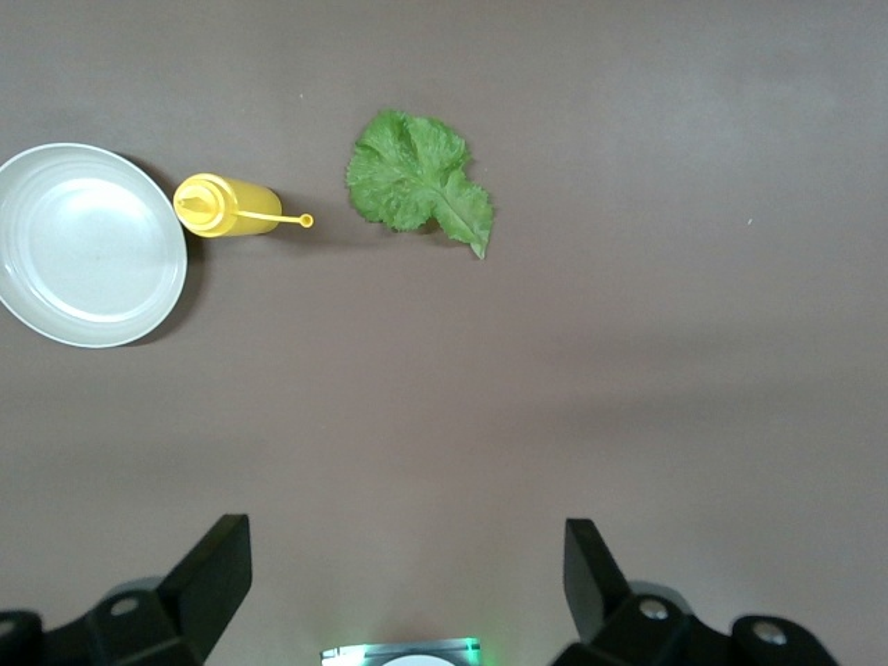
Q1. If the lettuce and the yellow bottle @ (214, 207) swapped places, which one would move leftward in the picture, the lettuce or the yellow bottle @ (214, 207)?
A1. The lettuce

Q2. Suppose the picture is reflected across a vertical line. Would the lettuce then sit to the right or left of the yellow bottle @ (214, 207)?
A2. Left

